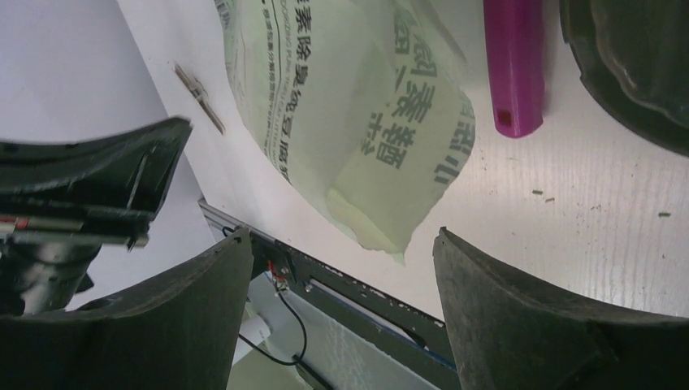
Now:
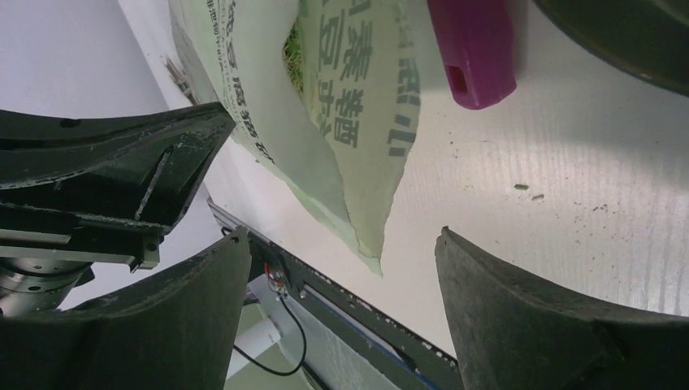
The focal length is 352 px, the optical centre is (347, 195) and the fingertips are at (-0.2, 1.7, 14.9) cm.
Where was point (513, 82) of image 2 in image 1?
[541, 119]
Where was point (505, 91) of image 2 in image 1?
[536, 126]
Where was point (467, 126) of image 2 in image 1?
[497, 146]
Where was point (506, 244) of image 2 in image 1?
[521, 235]
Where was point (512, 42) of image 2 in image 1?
[543, 94]
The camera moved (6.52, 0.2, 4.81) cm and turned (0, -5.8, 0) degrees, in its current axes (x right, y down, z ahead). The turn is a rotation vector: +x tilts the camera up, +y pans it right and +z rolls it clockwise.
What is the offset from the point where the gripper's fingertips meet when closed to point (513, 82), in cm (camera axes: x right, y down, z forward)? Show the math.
In image 1: (541, 119)
Lens distortion: small
Corrected for the turn = (541, 119) rotated by (0, 5.8, 0) degrees = (590, 114)
Disparity in x = 590 − 513 = 77 px
Pixels from centre = 590 − 347 = 243 px
Depth = (focal length × move right − pixels from centre × move ahead) / disparity = (352 × 6.52 − 243 × 4.81) / 77 = (2295.04 − 1168.83) / 77 = 1126.21 / 77 = 14.6 cm
Right of the camera = (x − centre x) × depth / focal length = (513 − 347) × 14.6 / 352 = 6.9 cm
Down from the camera = (y − centre y) × depth / focal length = (82 − 195) × 14.6 / 352 = -4.7 cm
Offset = (right, down, depth) − fingertips = (6.9, -4.7, 14.6) − (-0.2, 1.7, 14.9) = (7.1, -6.4, -0.3) cm
Between the fingers? no
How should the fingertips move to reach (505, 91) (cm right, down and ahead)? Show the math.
In image 1: (536, 126)
Lens distortion: small
Corrected for the turn = (536, 126) rotated by (0, 5.8, 0) degrees = (585, 122)
Disparity in x = 585 − 505 = 80 px
Pixels from centre = 585 − 347 = 238 px
Depth = (focal length × move right − pixels from centre × move ahead) / disparity = (352 × 6.52 − 238 × 4.81) / 80 = (2295.04 − 1144.78) / 80 = 1150.26 / 80 = 14.4 cm
Right of the camera = (x − centre x) × depth / focal length = (505 − 347) × 14.4 / 352 = 6.5 cm
Down from the camera = (y − centre y) × depth / focal length = (91 − 195) × 14.4 / 352 = -4.3 cm
Offset = (right, down, depth) − fingertips = (6.5, -4.3, 14.4) − (-0.2, 1.7, 14.9) = (6.7, -6.0, -0.5) cm
Between the fingers? no
